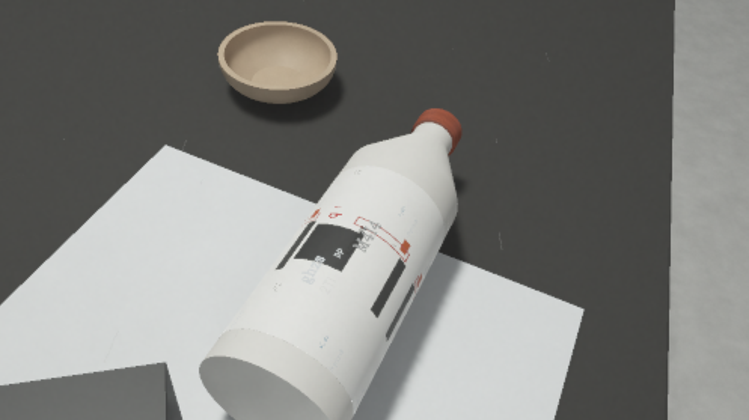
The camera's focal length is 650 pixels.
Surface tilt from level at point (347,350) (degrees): 43°
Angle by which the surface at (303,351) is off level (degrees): 16°
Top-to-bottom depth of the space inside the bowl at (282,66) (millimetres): 25 mm
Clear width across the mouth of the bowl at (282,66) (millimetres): 78 mm
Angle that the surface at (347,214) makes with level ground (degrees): 13°
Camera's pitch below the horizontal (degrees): 47°
